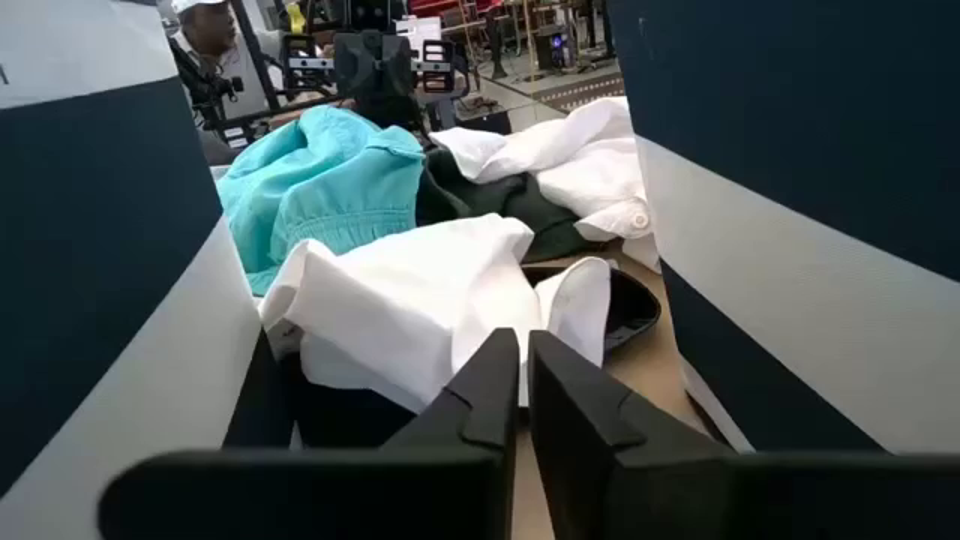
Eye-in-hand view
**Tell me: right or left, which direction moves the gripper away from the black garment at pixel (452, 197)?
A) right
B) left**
A

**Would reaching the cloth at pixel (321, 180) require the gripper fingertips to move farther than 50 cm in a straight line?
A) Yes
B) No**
B

